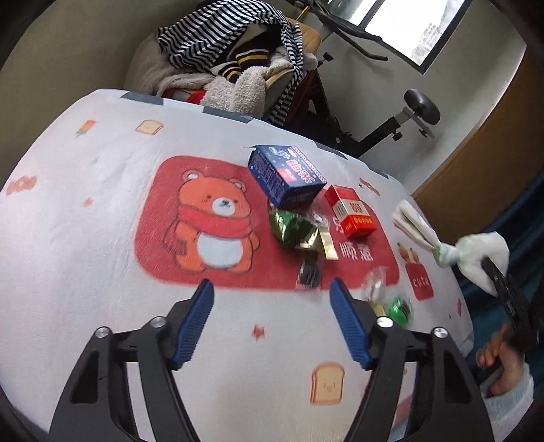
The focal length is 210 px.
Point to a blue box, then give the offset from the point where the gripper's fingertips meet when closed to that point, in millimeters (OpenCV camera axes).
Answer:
(286, 173), offset (20, -100, 123)

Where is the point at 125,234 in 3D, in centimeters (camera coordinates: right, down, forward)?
(-13.8, 0.8, 16.5)

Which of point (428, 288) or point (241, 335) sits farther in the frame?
point (428, 288)

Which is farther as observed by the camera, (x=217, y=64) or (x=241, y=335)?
(x=217, y=64)

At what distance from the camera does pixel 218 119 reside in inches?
13.88

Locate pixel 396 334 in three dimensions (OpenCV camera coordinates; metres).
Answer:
(0.049, 0.042, 0.062)

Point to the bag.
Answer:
(476, 252)

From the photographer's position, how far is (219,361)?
14.0 cm

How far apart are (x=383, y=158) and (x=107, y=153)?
1.30 m

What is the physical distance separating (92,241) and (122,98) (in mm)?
325

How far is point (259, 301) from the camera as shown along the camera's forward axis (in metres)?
0.19

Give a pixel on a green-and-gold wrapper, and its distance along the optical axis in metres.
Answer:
(299, 233), 0.211 metres

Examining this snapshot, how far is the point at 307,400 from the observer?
0.461 ft

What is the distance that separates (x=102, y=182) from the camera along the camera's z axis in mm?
179

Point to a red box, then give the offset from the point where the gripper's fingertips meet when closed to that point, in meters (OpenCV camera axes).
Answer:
(352, 214), offset (0.123, -0.052, 0.165)

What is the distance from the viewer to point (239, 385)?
0.435 ft

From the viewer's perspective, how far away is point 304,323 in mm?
190

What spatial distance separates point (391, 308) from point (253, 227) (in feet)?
0.70

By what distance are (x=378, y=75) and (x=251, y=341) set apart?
4.415ft

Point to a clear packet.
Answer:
(400, 308)

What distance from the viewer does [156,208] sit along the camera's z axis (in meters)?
0.20

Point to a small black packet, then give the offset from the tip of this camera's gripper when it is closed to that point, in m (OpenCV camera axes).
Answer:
[309,274], offset (0.045, 0.019, 0.098)

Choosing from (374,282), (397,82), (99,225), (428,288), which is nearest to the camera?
(99,225)
